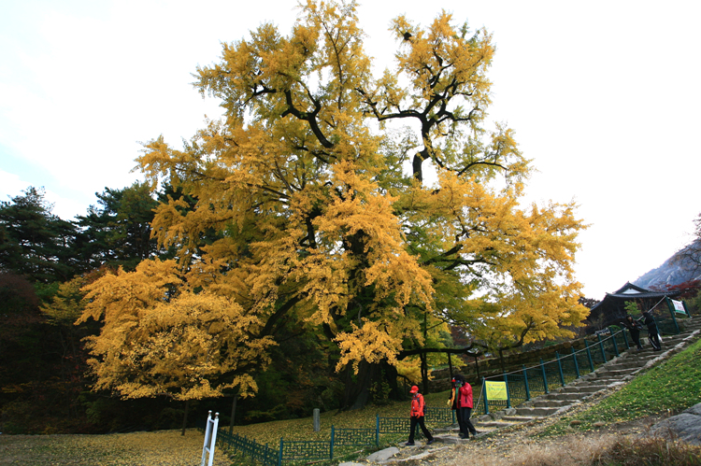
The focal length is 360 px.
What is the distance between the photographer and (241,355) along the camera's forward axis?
11.0 metres

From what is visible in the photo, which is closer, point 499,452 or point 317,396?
point 499,452

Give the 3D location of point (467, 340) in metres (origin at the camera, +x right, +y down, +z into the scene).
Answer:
(12.20, 11.21, 37.32)

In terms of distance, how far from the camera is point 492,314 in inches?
479

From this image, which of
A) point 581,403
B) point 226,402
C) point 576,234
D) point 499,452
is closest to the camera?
point 499,452

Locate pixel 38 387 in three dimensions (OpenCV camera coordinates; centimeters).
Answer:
(-1559, 770, 1733)

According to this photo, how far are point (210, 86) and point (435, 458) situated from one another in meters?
13.4

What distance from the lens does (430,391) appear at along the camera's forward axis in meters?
18.6

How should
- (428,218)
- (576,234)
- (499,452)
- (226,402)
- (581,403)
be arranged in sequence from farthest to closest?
1. (226,402)
2. (428,218)
3. (576,234)
4. (581,403)
5. (499,452)

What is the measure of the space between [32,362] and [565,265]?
25.0m

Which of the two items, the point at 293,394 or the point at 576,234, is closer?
the point at 576,234

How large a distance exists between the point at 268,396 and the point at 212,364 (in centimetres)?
858

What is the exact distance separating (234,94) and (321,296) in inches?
342

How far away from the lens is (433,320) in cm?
1524

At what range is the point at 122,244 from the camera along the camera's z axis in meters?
23.2

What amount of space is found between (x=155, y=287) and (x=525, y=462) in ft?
31.6

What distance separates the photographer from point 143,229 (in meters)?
23.5

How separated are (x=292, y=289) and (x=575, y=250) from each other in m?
9.00

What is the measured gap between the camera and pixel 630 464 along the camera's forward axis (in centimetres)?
387

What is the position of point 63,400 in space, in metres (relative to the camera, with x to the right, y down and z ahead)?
(-14.83, 8.62, 17.91)

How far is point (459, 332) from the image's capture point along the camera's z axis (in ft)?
121

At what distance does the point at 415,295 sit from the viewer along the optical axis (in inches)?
480
